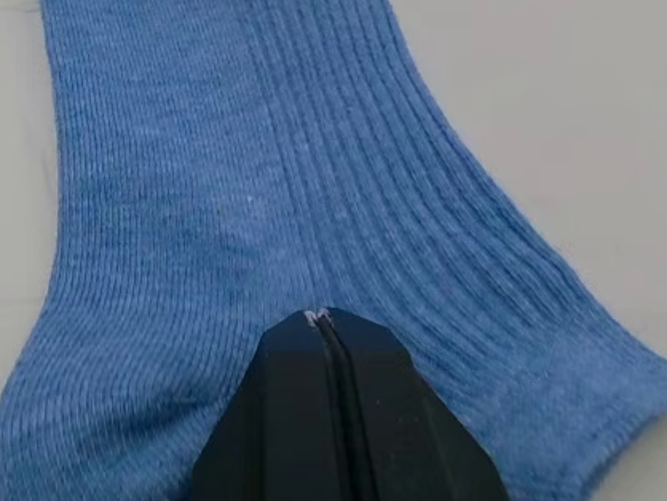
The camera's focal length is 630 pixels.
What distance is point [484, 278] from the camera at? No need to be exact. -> 10 centimeters
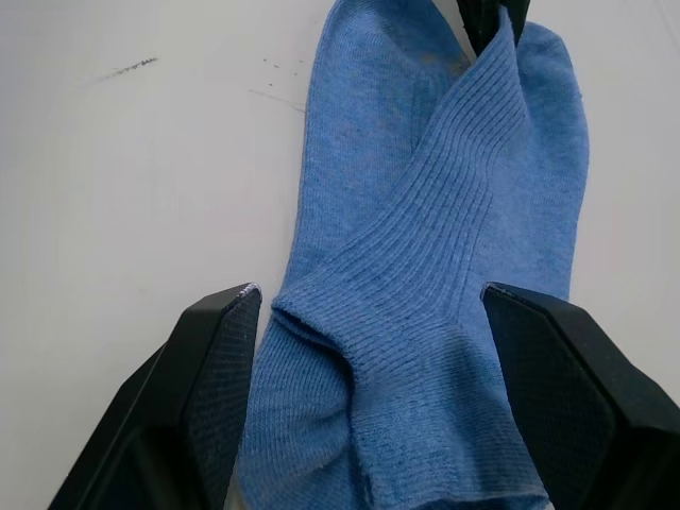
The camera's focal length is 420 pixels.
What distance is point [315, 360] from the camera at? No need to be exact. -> 10 centimeters
